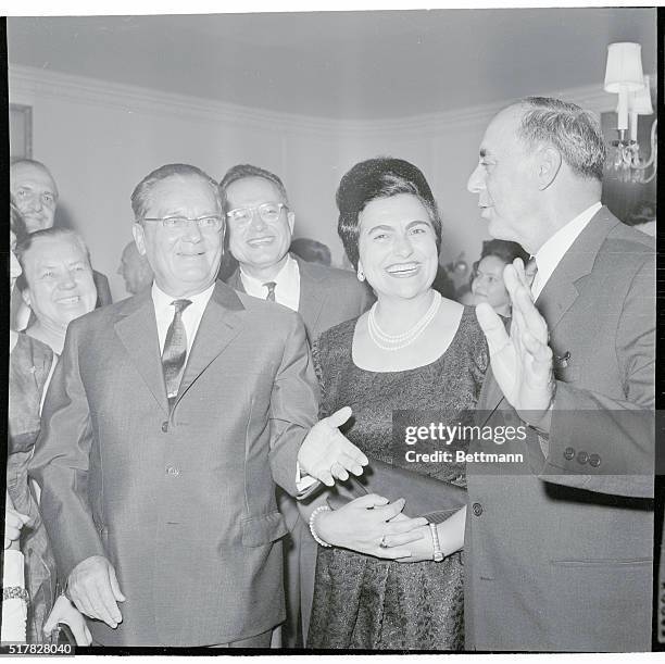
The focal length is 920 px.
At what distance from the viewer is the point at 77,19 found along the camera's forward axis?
3.09 meters

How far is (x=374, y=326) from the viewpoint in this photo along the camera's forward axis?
295 centimetres

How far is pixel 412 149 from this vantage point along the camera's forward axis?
297 cm

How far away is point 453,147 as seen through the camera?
2955mm

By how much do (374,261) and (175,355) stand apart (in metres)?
0.71

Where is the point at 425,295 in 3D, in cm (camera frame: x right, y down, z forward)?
(29, -12, 292)

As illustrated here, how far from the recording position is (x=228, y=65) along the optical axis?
3078mm

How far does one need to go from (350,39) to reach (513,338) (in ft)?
3.82

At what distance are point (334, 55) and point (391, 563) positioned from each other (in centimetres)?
166

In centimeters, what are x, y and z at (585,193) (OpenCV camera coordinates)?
(78, -43, 286)

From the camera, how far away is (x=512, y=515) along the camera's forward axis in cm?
278

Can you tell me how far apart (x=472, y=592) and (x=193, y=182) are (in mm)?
1569

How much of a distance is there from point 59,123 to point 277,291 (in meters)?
0.93

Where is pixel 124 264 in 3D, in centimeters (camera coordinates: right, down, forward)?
(-68, -22, 304)

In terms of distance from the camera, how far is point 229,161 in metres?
3.02

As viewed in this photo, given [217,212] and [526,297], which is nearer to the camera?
[526,297]

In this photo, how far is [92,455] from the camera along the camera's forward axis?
3004 mm

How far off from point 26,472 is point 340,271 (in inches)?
48.7

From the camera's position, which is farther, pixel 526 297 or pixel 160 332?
pixel 160 332

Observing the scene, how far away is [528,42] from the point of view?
2.99 meters
